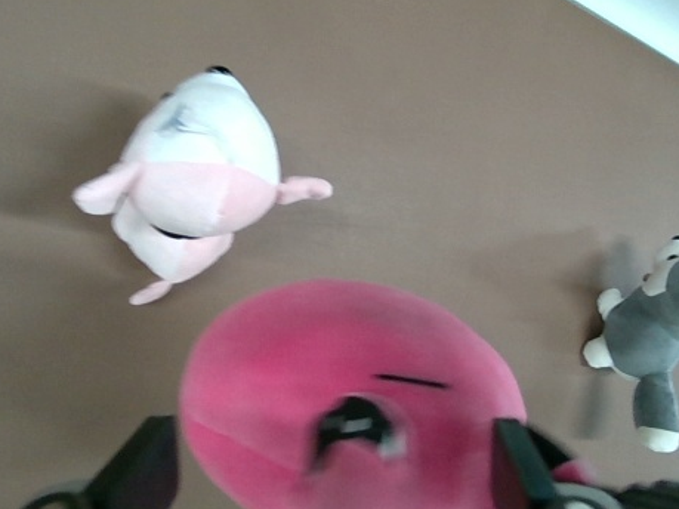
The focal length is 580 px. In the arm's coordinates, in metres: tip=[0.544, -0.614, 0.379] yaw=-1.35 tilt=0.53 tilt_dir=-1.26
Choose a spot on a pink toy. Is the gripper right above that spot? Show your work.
Pink toy: at (336, 366)
Going straight down, the gripper lands at: (334, 455)
Error right in the picture ≈ 0.005 m
Error up in the picture ≈ 0.024 m
Picture right, in the arm's axes = (cos(yaw), sin(yaw)) = (cos(-1.35), sin(-1.35)) = (0.219, -0.976)
Picture up, in the arm's axes = (-sin(yaw), cos(yaw)) = (0.976, 0.219)
Move = error right · picture right + error up · picture up = 0.005 · (0.219, -0.976) + 0.024 · (0.976, 0.219) = (0.025, 0.000) m
Goal = tip + move = (0.544, -0.614) + (0.025, 0.000) = (0.569, -0.614) m
Distance to move = √(0.025² + 0.000²) = 0.025 m
Lined up (within 0.02 m)? 0.025 ≥ 0.02, so no
